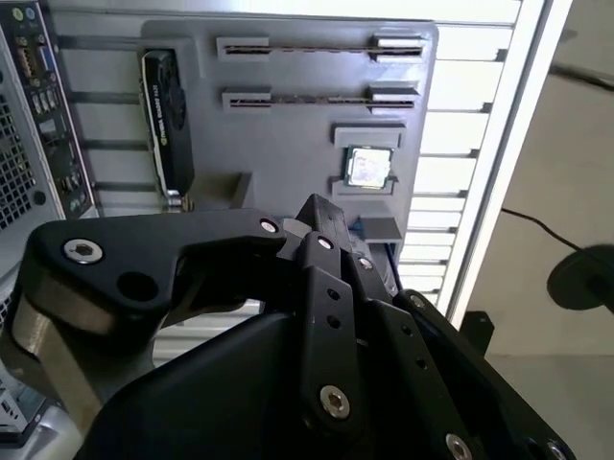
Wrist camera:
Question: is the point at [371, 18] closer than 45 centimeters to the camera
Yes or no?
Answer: Yes

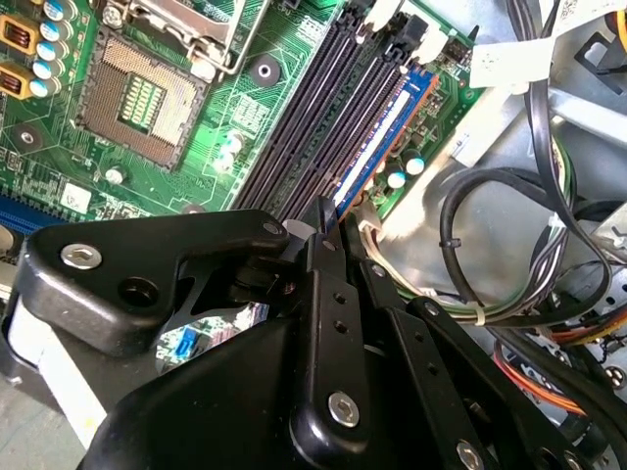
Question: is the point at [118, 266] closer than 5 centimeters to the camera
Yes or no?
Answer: No

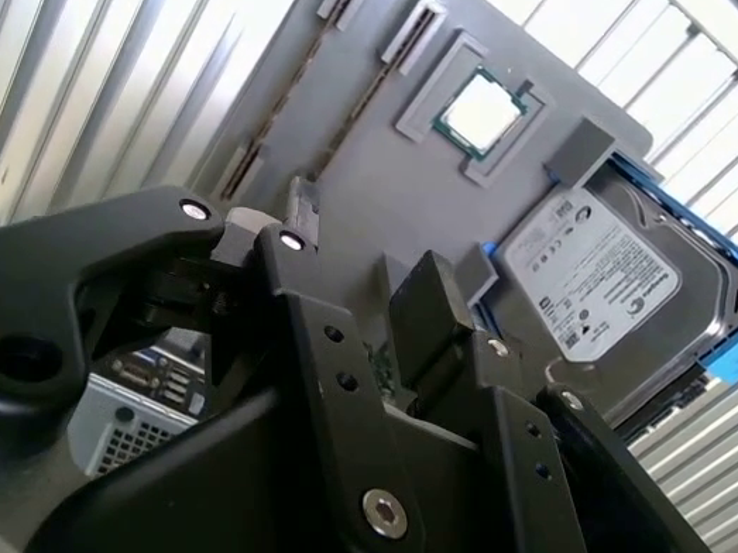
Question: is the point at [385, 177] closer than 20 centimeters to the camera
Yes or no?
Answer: No

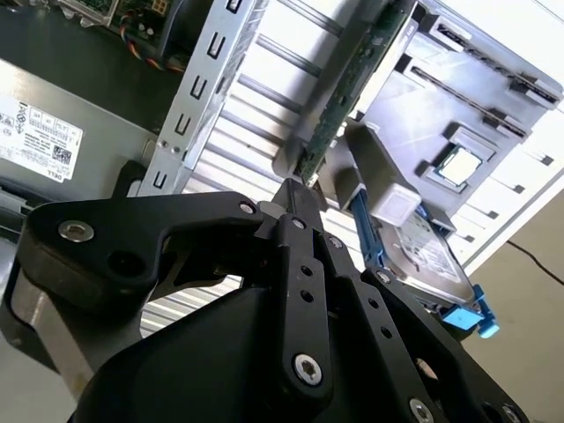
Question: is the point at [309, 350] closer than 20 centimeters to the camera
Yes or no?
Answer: Yes

